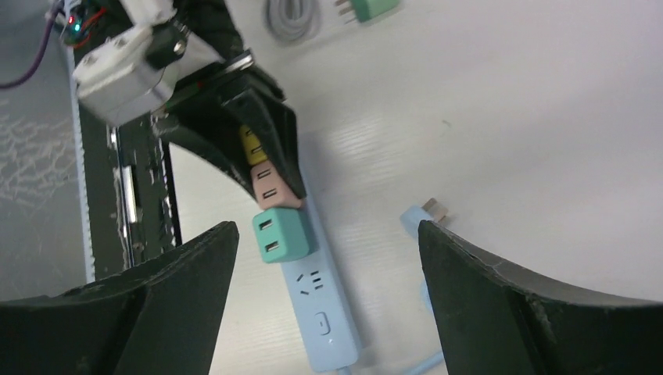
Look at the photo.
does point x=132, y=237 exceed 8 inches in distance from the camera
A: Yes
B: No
A: Yes
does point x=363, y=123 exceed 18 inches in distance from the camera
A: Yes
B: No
B: No
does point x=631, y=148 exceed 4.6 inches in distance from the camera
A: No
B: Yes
B: Yes
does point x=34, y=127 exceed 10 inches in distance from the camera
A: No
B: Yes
B: Yes
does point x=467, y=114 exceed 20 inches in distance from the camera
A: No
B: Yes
A: No
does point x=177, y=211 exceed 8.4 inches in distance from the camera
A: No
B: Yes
B: Yes
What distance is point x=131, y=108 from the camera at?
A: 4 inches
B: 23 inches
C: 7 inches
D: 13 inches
C: 7 inches
